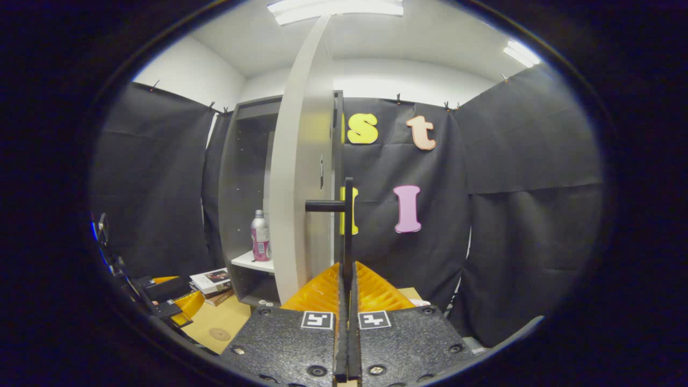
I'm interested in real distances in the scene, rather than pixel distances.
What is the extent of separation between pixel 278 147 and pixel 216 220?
3.851 ft

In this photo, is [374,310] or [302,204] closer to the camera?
[374,310]

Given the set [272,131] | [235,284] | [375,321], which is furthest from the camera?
[272,131]

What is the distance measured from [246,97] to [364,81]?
1124 mm

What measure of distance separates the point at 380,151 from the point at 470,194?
0.62 metres

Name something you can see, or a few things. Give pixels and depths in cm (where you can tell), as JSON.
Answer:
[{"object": "black door handle", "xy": [348, 215]}, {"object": "bottle", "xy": [260, 236], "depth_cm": 45.5}, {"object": "coaster", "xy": [219, 334]}]

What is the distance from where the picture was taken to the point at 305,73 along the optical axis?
0.293 feet

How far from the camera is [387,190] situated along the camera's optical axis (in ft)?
3.09

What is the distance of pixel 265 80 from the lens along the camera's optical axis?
3.867 feet

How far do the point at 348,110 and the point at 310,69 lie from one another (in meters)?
1.09

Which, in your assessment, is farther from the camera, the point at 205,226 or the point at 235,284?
the point at 205,226

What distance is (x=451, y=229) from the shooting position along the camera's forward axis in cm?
85.1

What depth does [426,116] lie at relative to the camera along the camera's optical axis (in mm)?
957

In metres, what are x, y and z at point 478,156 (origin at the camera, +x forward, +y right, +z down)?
(0.742, 0.761, -0.265)

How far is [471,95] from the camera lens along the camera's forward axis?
0.87m

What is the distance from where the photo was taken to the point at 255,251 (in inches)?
17.83

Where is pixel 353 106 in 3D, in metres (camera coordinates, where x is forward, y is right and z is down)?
(1.031, 0.056, -0.707)

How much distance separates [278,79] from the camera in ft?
3.81
